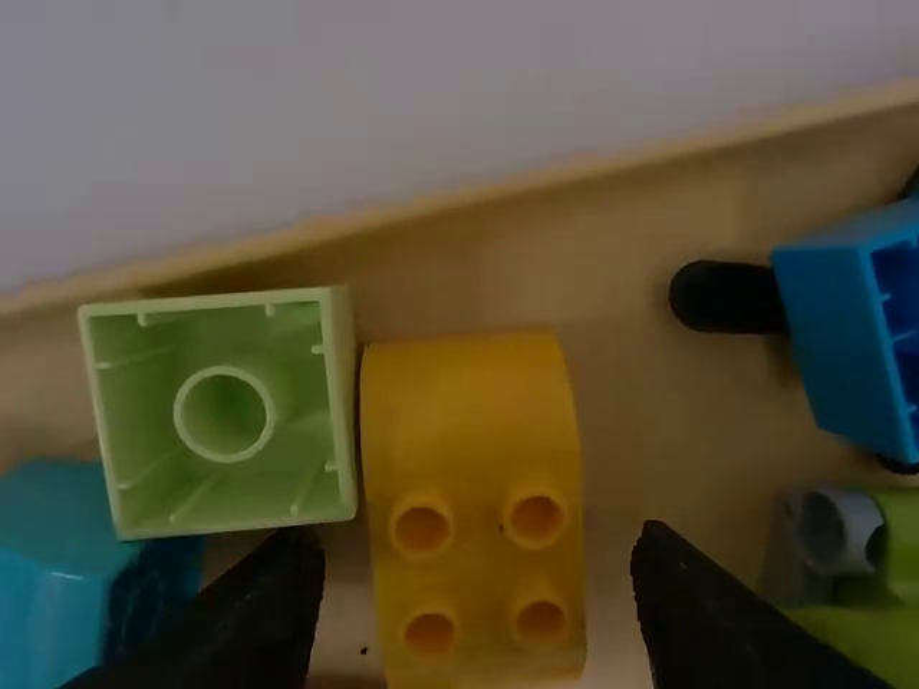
So if I just push forward from here, do I pass within 3.2 cm of the blue block at (847, 330)?
Answer:
no
The gripper should point straight at the yellow curved block at (471, 475). How far must it move in each in-plane direction?
Answer:
left 0.1 cm, then up 2.0 cm
What tool-frame translation puts the tip on the pale green hollow block at (224, 411)?
Answer:
left 3.6 cm, then up 2.9 cm, then back 0.1 cm
Sideways distance, fingertips to the teal block at (59, 576)?
Answer:
left 5.3 cm
